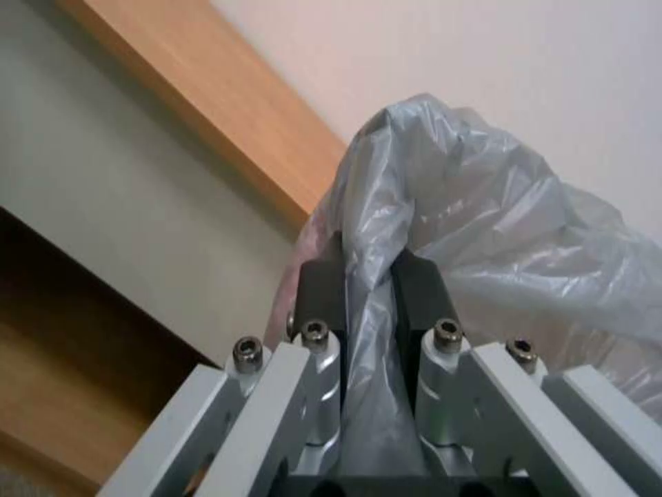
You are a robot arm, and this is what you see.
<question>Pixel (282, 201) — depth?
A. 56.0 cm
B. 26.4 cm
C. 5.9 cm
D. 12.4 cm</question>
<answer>B</answer>
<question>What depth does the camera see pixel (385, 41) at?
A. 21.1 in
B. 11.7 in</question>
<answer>A</answer>
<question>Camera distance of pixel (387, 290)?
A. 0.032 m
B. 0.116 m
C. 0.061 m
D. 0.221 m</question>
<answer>B</answer>
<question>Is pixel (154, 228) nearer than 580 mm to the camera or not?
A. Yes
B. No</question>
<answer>A</answer>
